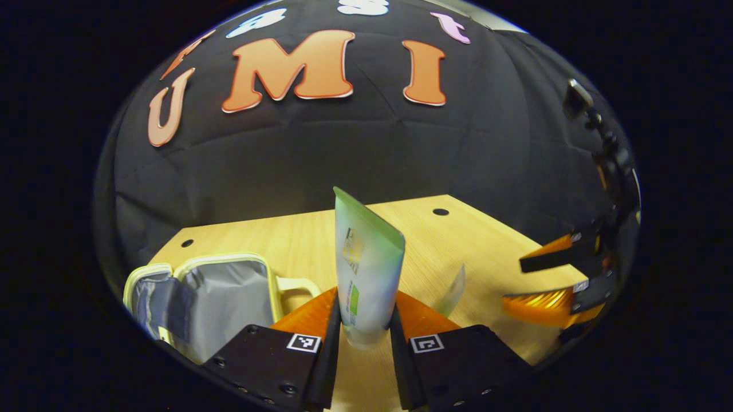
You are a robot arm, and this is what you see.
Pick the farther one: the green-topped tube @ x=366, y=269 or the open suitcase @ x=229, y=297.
open suitcase

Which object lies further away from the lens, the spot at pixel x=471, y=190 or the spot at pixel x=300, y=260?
spot at pixel x=471, y=190

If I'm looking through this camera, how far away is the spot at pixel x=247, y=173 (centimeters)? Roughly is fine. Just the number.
47

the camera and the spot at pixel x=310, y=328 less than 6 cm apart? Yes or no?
No.

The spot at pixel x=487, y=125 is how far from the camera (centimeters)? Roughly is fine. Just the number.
55

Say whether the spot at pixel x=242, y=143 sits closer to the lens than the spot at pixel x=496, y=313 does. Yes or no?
No.

